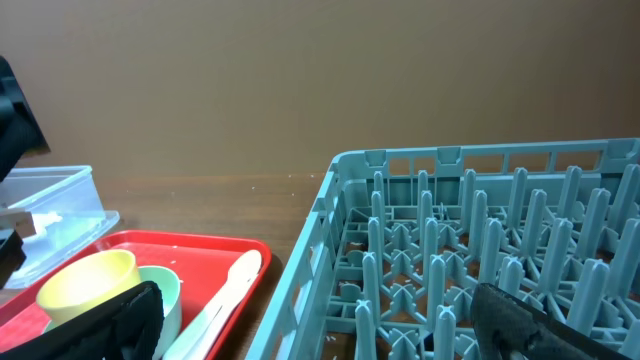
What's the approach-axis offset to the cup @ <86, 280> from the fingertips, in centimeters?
Approx. 15.3 centimeters

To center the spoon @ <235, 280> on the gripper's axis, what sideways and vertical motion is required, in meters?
Left: 0.095 meters and down: 0.189 meters

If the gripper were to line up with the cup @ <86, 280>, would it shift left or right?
Left

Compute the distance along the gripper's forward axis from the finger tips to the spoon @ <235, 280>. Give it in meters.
Approx. 0.217 meters

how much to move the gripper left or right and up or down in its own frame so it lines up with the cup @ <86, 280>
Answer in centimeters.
Left: 21.0 centimeters and down: 13.4 centimeters

